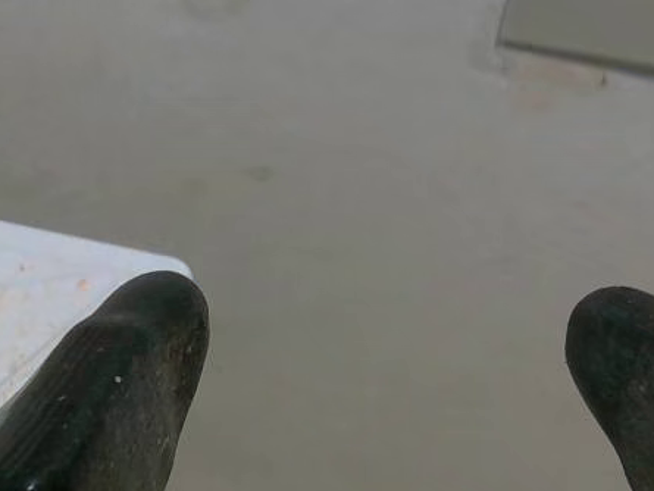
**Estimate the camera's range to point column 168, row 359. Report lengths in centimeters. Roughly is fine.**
8 centimeters

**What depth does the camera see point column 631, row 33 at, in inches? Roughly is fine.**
18 inches

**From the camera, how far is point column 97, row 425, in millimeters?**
64 millimeters

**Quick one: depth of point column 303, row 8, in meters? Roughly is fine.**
0.50 meters

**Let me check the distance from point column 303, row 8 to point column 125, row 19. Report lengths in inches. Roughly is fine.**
6 inches

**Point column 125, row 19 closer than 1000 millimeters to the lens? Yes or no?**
yes

